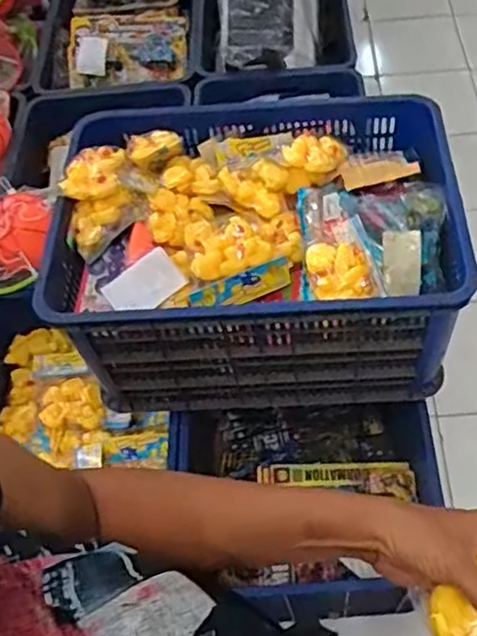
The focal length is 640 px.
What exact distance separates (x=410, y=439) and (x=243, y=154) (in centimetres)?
68.2

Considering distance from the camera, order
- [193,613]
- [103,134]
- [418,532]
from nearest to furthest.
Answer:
[193,613]
[418,532]
[103,134]

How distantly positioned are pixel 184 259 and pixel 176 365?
167mm

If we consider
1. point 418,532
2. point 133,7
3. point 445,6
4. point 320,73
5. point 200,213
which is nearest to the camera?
point 418,532

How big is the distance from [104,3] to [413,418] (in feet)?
4.894

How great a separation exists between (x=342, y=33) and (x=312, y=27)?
0.097 metres

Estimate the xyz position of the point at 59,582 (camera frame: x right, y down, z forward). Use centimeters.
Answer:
(-6.5, 9.7, 24.5)

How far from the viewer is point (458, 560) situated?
0.384m

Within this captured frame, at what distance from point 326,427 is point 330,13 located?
1.155m

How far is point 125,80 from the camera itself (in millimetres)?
1755

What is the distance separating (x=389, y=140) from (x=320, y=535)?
84.2cm

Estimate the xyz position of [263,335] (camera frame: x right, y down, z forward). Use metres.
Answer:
(0.038, 0.024, 0.924)

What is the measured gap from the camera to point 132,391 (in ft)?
3.594

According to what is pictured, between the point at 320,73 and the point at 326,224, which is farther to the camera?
the point at 320,73

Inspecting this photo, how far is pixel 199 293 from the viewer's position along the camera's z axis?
92.6cm

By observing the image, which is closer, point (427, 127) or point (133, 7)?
point (427, 127)

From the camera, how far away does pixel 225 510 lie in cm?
41.9

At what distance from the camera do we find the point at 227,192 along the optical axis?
1015 millimetres

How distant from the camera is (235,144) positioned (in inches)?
42.32

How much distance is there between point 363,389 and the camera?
3.474ft

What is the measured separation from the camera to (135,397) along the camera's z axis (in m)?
1.116

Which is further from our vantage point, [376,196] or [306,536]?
[376,196]

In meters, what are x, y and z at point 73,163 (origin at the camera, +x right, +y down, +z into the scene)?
(-0.258, -0.247, 1.036)
